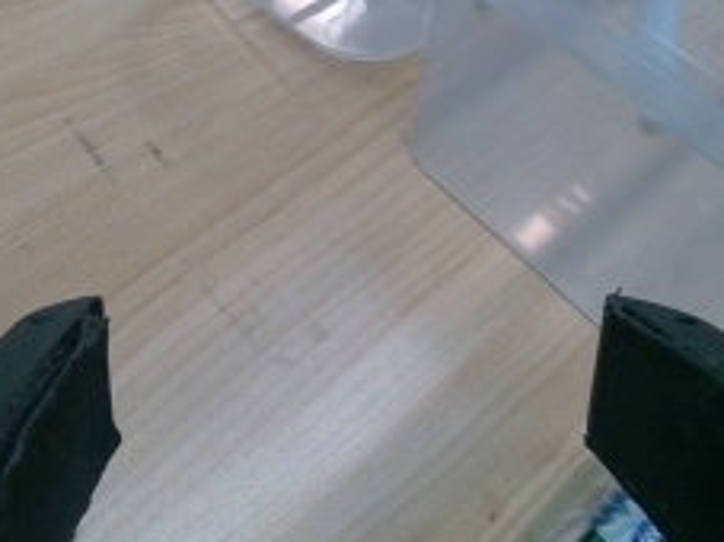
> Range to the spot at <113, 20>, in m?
0.307 m
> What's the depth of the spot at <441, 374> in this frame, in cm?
23.9 cm
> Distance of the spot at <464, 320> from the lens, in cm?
25.0 cm
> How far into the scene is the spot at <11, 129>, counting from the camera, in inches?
10.7 in
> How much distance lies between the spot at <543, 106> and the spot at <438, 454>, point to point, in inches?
4.4 in
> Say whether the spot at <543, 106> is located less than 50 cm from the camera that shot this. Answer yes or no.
Yes
